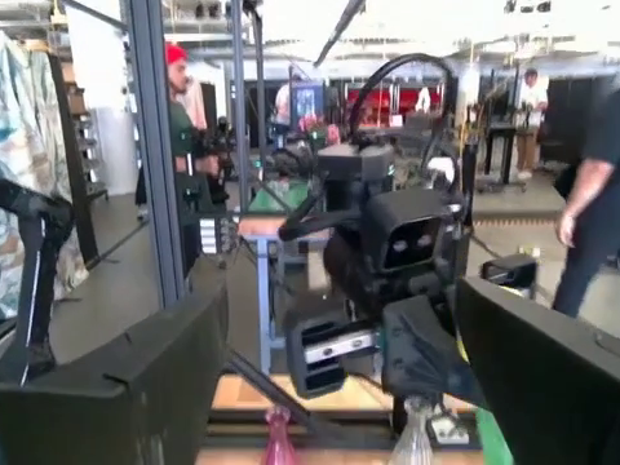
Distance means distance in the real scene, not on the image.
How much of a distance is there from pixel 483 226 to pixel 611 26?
252.4 cm

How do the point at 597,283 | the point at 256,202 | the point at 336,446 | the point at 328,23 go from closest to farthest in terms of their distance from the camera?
the point at 336,446, the point at 256,202, the point at 597,283, the point at 328,23

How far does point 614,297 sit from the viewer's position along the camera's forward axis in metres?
3.021

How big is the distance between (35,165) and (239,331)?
172.9 cm

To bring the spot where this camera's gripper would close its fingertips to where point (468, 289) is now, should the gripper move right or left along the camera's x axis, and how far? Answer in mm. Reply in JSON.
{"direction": "right", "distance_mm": 32}

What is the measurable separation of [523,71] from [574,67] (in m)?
0.503

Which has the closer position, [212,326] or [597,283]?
[212,326]

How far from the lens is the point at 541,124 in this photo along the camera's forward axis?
16.600 feet

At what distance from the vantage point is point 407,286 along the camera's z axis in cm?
27.8

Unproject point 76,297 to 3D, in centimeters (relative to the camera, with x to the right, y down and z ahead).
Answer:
(-166.1, 46.4, 293.4)

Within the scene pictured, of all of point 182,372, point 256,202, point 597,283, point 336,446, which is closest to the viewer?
point 182,372

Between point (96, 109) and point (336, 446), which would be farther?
point (96, 109)

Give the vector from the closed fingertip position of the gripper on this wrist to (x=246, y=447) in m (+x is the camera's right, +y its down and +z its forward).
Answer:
(-0.111, 0.330, 0.569)

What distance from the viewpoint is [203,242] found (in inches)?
79.43

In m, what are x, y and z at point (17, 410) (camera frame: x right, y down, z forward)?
(-0.027, 0.016, 0.037)

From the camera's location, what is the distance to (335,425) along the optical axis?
0.684 m

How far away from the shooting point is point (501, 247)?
389.9cm

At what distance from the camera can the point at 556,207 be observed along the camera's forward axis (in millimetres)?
4915

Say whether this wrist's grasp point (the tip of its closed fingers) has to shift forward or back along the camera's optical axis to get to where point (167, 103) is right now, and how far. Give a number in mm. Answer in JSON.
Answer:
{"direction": "forward", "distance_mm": 417}

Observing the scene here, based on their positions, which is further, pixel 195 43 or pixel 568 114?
pixel 568 114

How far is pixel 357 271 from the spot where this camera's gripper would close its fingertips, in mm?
196

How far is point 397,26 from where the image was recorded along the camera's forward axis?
192.81 inches

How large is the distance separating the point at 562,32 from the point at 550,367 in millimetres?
5771

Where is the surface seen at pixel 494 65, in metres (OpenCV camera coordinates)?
(2.136, -1.946, 4.937)

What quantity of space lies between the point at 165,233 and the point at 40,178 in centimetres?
273.8

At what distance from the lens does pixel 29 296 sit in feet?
2.128

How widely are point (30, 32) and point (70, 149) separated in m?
1.525
